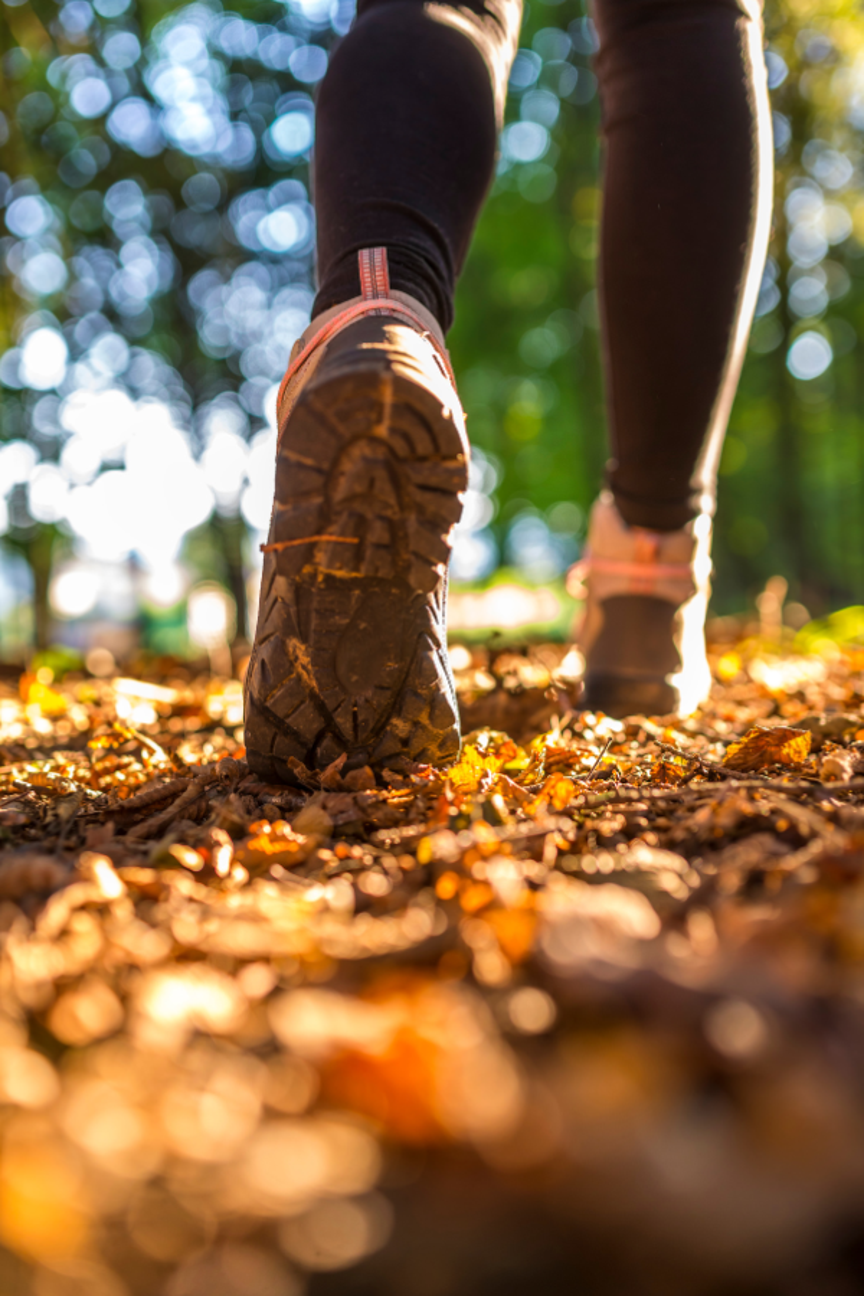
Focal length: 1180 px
Question: Check whether the distance from the camera to the spot at pixel [714, 337] is below 150 centimeters. Write 1 for yes and 0 for no.
Answer: 1

Question: How much distance separates the camera from the orange leaf located at [768, 749]? I need it in cm.
Answer: roughly 64.8 centimeters

Question: Depth estimate for the hiking boot located at [362, 543], please. I need it in cm.
Answer: roughly 56.3 centimeters

Question: Give the depth of the spot at pixel [841, 1024] relative to the camera. I need it in cm.
Answer: roughly 34.6 centimeters

Question: Guess how far the spot at pixel [637, 229] is from the lens. I need it in cm.
Answer: roughly 72.7 centimeters

Question: Find the distance between the spot at pixel [714, 337] and the orange leaf located at [768, 749]. I need it in cm.
Answer: roughly 26.1 centimeters

Question: camera to the spot at pixel [386, 370] distance pls
I need it in cm.
Answer: roughly 54.4 centimeters

